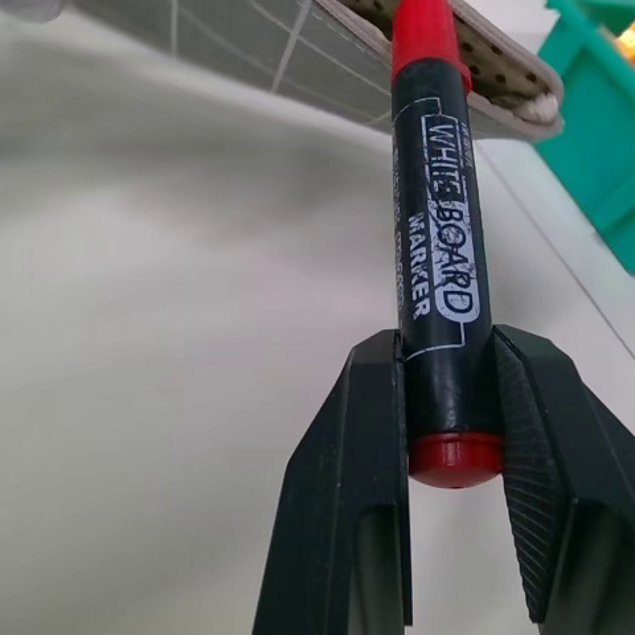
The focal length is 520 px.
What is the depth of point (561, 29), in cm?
30.3
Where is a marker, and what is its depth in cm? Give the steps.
Location: (431, 252)
Edge pixels: (395, 247), (483, 240)
Span in the image = √((483 - 395)² + (247 - 240)²) = 88 px
True span ≈ 1.7 cm
Depth = focal length · true span / span in the image = 520 · 1.7 / 88 = 10.0 cm
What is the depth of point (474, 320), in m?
0.089
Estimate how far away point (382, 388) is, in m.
0.074
